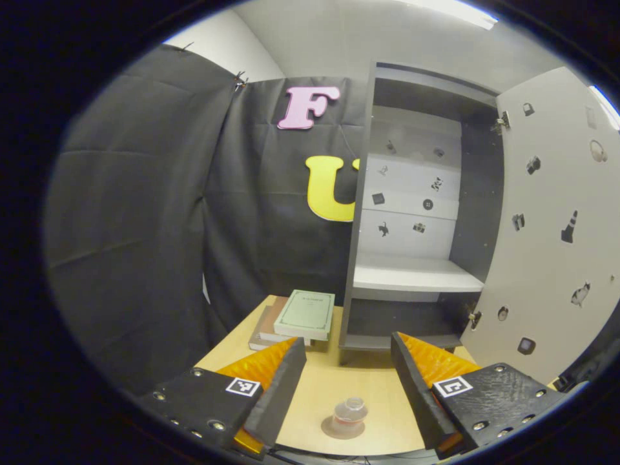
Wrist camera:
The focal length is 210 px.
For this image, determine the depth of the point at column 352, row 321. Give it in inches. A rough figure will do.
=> About 22 in.
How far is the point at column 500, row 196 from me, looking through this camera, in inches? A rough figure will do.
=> About 13 in.
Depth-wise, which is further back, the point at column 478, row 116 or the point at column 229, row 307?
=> The point at column 229, row 307.
